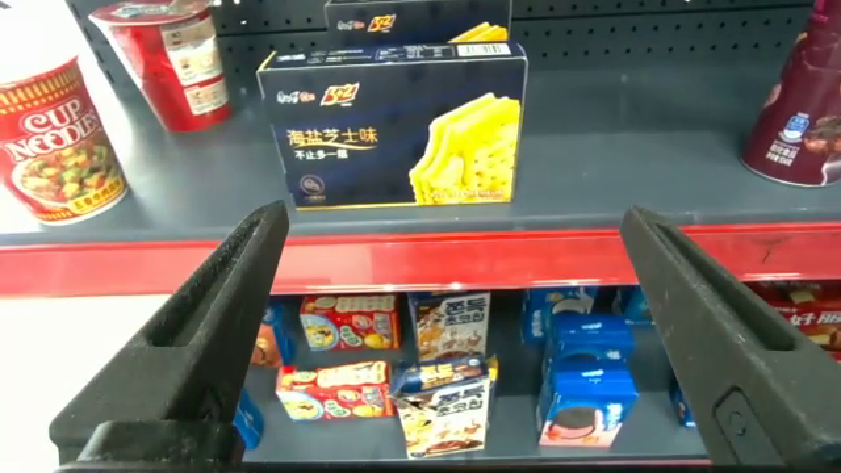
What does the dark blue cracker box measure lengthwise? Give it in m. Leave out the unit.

0.156

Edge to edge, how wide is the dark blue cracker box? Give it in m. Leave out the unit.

0.104

